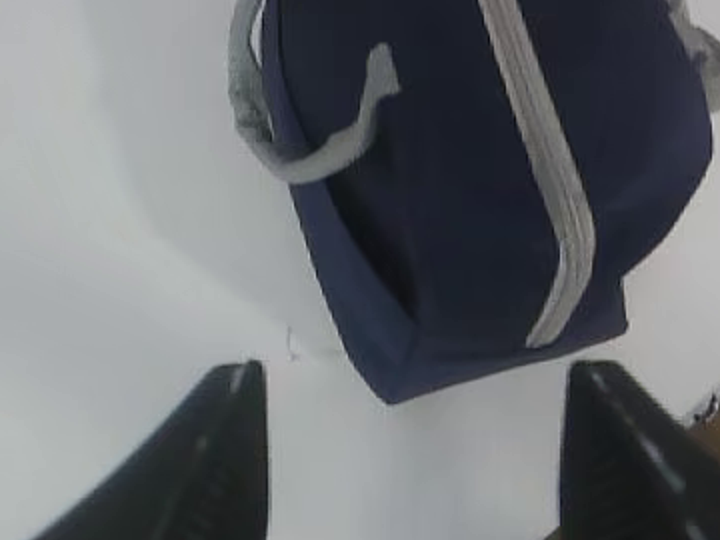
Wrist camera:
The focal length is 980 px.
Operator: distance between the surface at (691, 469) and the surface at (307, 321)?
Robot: 0.447 m
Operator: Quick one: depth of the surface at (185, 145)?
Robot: 0.570 m
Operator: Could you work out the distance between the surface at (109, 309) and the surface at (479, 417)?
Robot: 0.206 m
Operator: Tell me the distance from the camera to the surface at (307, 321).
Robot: 0.535 m
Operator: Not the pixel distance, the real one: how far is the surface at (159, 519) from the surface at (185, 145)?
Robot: 0.501 m
